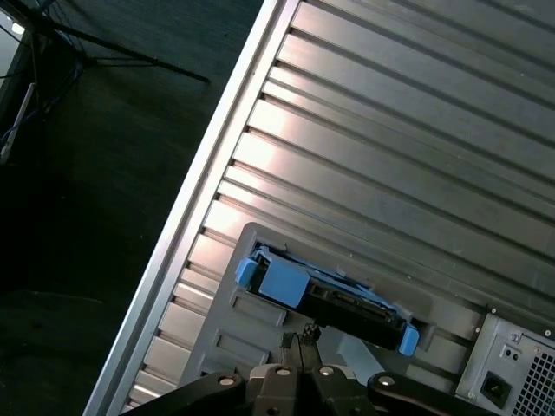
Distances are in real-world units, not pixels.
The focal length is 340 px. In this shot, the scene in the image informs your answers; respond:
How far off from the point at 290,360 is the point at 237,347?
0.750ft

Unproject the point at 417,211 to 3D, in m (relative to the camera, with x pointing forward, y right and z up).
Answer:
(0.366, 0.150, 0.001)

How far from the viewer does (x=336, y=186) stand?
366 millimetres

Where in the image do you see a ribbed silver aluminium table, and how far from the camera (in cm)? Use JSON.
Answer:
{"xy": [416, 112], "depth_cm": 36.8}

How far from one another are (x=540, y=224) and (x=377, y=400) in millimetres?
368

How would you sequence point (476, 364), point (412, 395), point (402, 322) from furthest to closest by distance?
1. point (476, 364)
2. point (402, 322)
3. point (412, 395)

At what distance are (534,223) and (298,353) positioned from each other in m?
0.35

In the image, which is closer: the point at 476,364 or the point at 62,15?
the point at 476,364

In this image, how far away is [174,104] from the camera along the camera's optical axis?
1152 mm

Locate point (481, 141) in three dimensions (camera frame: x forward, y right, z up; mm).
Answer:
(368, 221, 76)

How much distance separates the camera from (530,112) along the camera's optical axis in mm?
368

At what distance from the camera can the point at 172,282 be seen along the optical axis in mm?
361

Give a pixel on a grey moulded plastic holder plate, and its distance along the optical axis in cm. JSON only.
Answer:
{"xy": [227, 323], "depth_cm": 35.3}

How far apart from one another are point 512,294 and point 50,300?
4.190 ft

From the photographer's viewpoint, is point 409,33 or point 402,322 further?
point 409,33

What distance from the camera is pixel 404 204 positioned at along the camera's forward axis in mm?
366

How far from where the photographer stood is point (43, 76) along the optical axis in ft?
3.60

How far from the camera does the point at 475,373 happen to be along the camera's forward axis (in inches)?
13.75

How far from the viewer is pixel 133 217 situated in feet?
3.73
